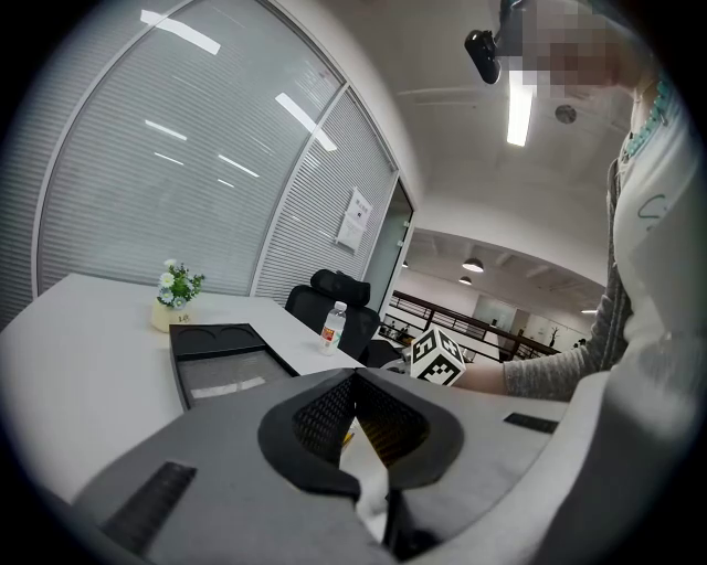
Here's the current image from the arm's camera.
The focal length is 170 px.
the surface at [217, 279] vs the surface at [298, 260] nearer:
surface at [217, 279]
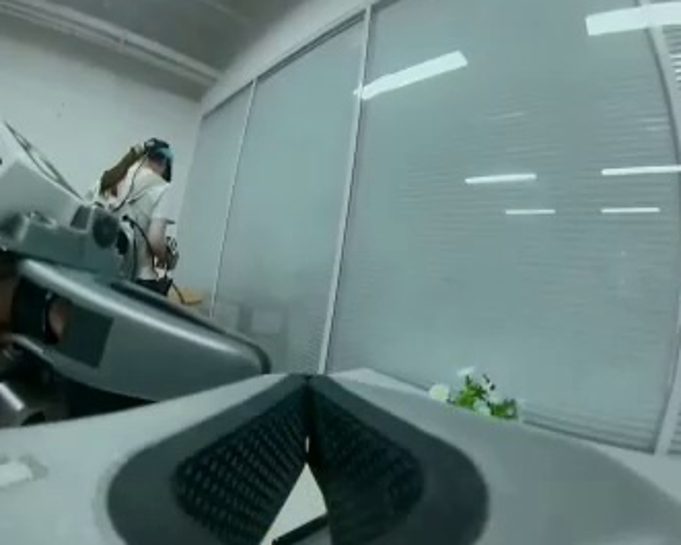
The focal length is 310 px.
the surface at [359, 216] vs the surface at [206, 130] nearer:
surface at [359, 216]
